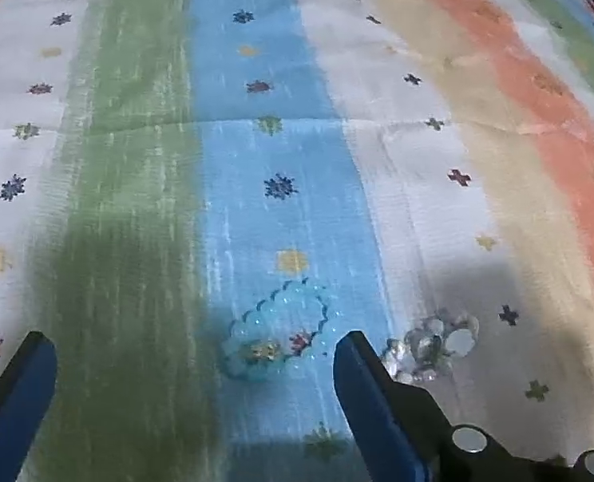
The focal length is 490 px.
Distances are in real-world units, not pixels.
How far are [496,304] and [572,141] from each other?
0.236m

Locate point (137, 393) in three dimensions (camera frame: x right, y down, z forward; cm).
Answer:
(-8.0, 8.1, 23.8)

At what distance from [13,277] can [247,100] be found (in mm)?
229

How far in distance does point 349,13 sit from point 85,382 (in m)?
0.452

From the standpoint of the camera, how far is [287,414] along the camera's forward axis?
25.1cm

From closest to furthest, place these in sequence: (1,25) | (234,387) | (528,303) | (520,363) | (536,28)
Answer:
(234,387) → (520,363) → (528,303) → (1,25) → (536,28)

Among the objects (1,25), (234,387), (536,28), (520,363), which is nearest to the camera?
(234,387)

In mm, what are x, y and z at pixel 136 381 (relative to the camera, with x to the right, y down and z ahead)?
(-82, 75, 242)

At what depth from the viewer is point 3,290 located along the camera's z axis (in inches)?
9.96

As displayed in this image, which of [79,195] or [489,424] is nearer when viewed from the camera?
[489,424]

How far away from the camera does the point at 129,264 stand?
0.282 metres

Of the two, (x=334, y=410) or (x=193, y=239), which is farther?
(x=193, y=239)

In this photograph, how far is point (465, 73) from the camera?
0.466m

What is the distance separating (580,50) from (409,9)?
0.911 ft

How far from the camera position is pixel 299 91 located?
1.325ft

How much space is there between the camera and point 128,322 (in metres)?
0.261

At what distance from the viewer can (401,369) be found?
0.279m

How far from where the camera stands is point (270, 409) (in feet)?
0.821

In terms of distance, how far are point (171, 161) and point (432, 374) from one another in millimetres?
226

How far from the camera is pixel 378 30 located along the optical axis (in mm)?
486

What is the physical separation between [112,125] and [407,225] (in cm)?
23.0

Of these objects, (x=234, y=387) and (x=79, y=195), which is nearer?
(x=234, y=387)

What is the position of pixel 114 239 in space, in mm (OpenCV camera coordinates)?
(-113, -1, 291)
